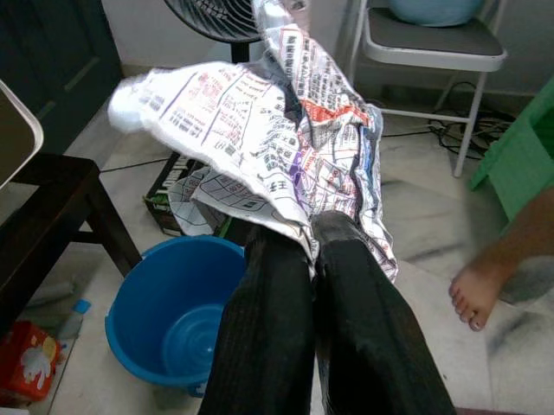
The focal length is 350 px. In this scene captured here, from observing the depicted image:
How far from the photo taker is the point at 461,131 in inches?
51.70

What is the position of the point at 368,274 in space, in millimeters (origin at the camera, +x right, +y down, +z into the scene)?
(17, 13, 65)

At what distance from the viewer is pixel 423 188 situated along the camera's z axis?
1120 mm

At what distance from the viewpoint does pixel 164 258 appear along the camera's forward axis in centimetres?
70.2

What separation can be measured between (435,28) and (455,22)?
0.062 meters

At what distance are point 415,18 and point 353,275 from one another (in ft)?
3.827

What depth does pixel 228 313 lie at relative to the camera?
61 millimetres

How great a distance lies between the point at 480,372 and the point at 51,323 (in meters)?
0.985

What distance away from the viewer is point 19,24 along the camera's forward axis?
998 mm

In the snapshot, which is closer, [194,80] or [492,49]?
[194,80]

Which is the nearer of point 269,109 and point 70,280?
point 269,109

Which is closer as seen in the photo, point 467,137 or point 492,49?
point 492,49

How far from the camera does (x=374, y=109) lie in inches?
5.19

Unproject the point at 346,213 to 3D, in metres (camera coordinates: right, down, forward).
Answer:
(0.021, 0.002, 0.107)

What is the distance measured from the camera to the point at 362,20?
3.446 feet

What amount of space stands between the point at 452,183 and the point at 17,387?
1.222 m

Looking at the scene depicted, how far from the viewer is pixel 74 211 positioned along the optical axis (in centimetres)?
53.7

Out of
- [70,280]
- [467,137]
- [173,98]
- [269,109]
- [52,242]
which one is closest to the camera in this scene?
[173,98]

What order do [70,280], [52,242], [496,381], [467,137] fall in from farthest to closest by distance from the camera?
[467,137], [70,280], [496,381], [52,242]

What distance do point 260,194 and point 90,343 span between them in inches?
35.30

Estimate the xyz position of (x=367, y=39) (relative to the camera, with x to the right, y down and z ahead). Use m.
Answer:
(0.247, -0.456, 0.953)

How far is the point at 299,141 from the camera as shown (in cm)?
10.4

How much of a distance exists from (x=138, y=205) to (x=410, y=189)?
2.787 feet
